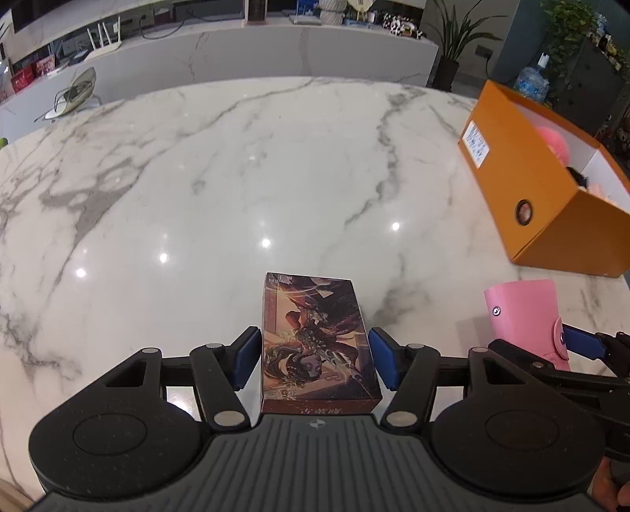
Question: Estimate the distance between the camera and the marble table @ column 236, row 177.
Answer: The marble table @ column 236, row 177 is at a depth of 0.283 m.

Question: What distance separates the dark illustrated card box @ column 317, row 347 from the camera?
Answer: In camera coordinates, the dark illustrated card box @ column 317, row 347 has a depth of 0.133 m.

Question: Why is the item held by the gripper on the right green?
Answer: It's pink, not green.

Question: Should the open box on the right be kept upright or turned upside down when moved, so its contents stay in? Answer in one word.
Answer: Upright

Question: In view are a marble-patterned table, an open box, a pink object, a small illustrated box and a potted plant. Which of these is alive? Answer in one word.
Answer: Plant

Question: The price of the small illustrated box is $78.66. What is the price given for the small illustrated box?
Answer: The price given is $78.66.

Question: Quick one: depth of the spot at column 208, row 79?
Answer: Along the camera's viewing axis, the spot at column 208, row 79 is 1.186 m out.

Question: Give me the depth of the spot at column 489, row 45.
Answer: The estimated depth of the spot at column 489, row 45 from the camera is 1.440 m.

